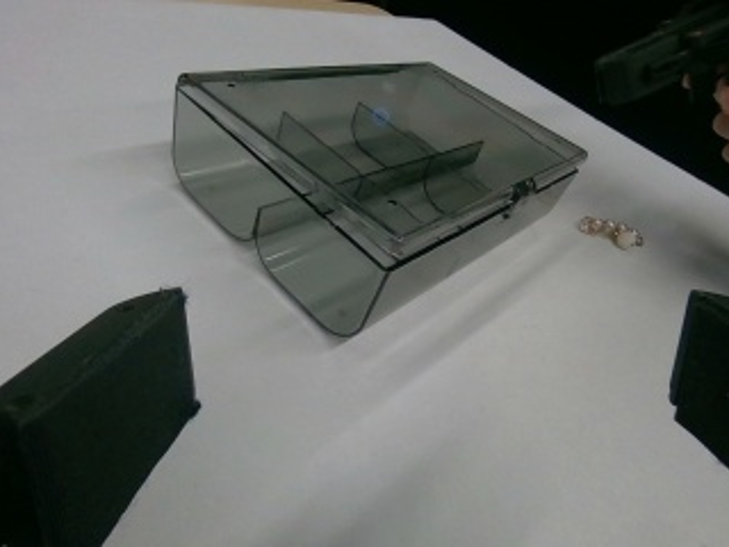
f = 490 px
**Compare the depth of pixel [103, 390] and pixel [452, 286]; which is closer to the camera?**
pixel [103, 390]

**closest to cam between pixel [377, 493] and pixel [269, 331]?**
pixel [377, 493]

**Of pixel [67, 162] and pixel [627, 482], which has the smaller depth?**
pixel [627, 482]

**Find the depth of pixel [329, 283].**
18.2cm

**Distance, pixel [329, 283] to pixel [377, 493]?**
7.3cm

